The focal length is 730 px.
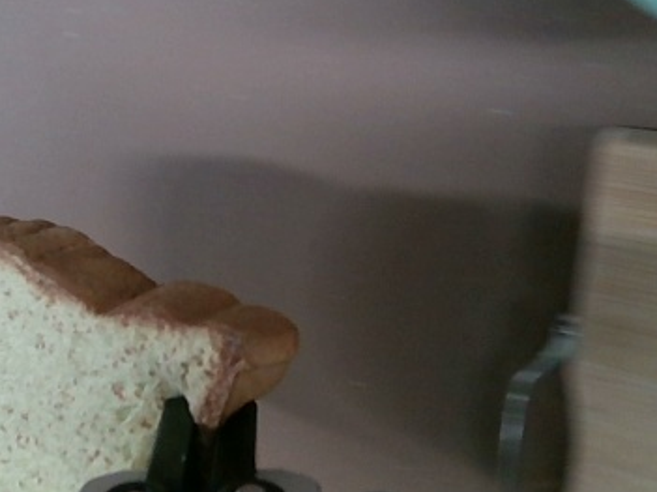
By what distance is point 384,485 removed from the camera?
0.322m

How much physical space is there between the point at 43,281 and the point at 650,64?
176 millimetres

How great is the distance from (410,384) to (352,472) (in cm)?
5.9

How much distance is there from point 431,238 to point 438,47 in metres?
0.068

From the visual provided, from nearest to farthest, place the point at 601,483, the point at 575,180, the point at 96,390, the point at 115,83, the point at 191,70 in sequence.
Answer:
the point at 96,390 < the point at 575,180 < the point at 601,483 < the point at 191,70 < the point at 115,83

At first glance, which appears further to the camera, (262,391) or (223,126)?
(223,126)

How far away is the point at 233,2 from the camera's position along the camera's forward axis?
26.3 cm

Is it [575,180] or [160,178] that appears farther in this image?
[160,178]

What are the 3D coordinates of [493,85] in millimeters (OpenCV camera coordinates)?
(52, -51, 232)

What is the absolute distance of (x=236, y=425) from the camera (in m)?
0.148

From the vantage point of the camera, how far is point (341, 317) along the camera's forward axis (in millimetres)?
298

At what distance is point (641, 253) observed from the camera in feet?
0.723

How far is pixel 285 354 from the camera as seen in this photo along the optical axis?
161 millimetres

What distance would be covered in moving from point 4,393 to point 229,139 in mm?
135

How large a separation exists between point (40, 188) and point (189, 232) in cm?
9.8

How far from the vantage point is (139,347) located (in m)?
0.159

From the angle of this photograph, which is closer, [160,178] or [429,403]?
[429,403]

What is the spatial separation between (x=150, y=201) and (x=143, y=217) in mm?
12

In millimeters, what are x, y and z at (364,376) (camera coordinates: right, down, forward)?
(14, 53, 305)

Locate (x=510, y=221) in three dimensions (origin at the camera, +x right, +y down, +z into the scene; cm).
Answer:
(6.0, -0.9, 24.9)

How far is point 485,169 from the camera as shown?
245 mm

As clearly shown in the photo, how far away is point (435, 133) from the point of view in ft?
0.811

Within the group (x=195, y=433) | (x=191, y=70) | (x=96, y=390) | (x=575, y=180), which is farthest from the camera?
(x=191, y=70)
